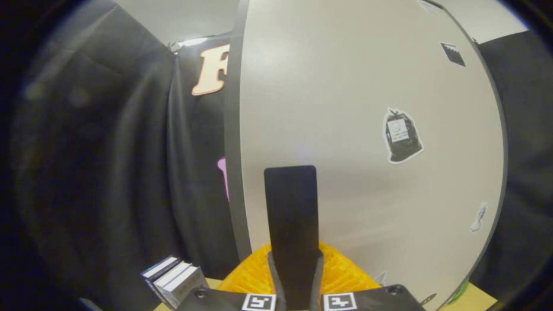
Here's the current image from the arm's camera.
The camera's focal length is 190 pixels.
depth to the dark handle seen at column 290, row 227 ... 10.7 cm.
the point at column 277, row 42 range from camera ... 14.6 cm.
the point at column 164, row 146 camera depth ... 72.8 cm.
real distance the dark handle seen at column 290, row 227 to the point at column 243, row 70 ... 14.2 cm.
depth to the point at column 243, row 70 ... 14.8 cm.
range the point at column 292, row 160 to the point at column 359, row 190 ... 5.8 cm.
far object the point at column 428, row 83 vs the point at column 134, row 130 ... The point at column 134, row 130.
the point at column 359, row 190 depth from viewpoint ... 13.8 cm.
